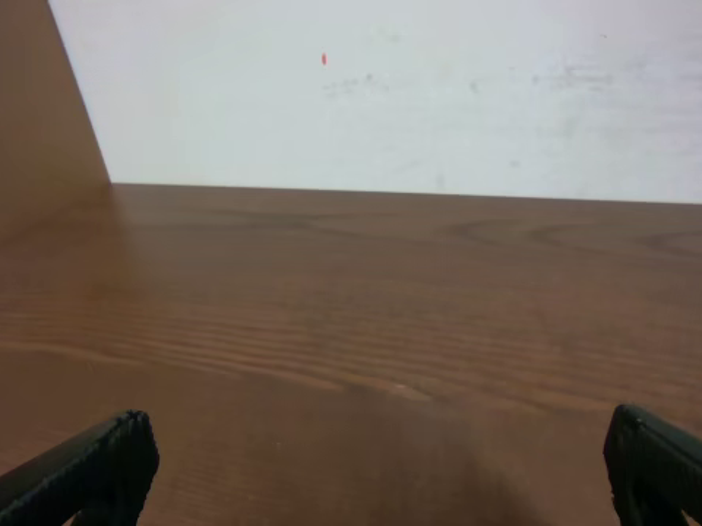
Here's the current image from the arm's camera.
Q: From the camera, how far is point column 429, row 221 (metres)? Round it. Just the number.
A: 0.56
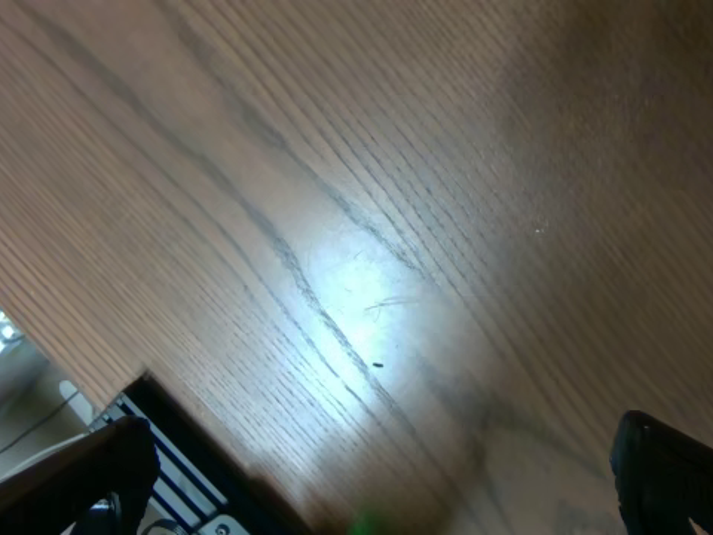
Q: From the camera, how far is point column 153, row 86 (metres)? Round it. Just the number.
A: 0.27
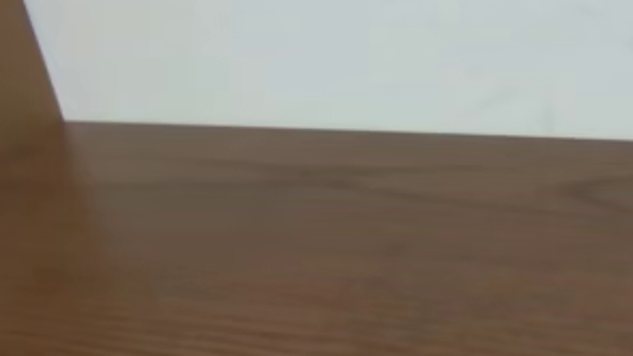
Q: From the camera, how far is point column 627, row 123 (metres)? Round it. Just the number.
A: 0.57
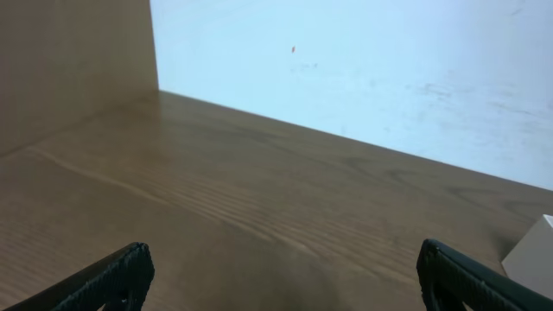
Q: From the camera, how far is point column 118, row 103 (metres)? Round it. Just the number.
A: 0.64
